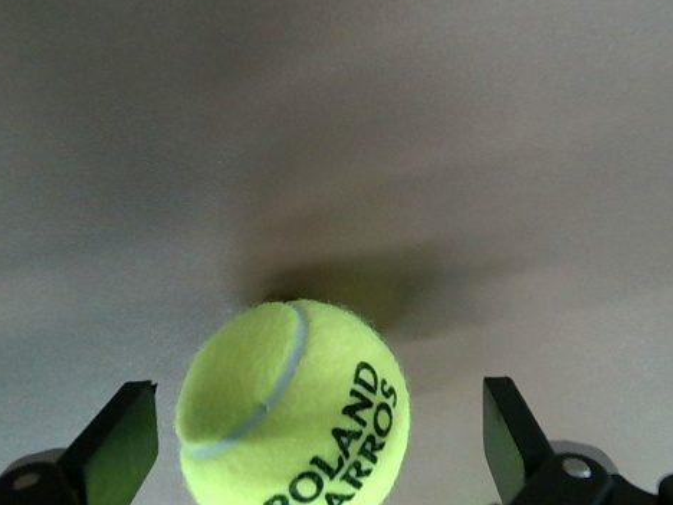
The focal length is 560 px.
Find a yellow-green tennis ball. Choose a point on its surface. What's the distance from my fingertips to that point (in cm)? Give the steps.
Where the fingertips would meet: at (320, 389), depth ≈ 16.4 cm
Yellow-green tennis ball: at (294, 415), depth ≈ 13.7 cm
Ahead = object depth − fingertip depth = 13.7 − 16.4 = -2.7 cm
Right of the fingertips ≈ -0.5 cm
Down from the fingertips ≈ -0.3 cm
Distance = √(ahead² + right² + down²) = √((-2.7)² + (-0.5)² + (-0.3)²) = 2.8 cm
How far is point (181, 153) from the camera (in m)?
0.154
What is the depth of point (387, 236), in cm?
17.1
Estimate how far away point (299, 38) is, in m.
0.138
